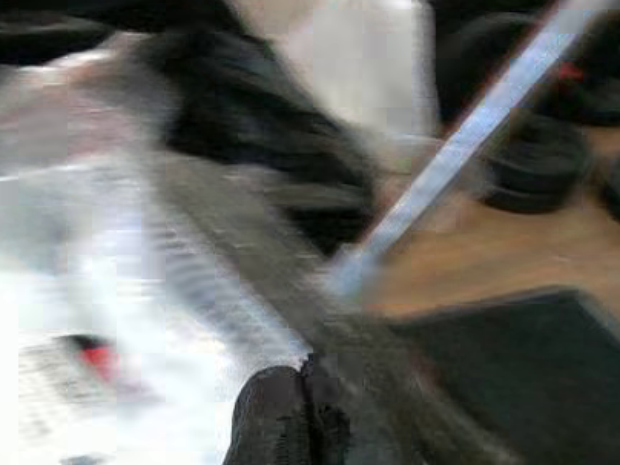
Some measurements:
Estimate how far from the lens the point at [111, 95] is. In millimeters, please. About 572 mm.
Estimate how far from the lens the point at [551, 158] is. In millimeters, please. About 900 mm.
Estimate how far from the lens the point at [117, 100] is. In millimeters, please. About 577 mm.
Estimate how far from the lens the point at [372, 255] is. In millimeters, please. About 329 mm.
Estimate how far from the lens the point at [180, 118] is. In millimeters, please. About 616 mm.
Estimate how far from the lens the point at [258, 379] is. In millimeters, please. About 92 mm.
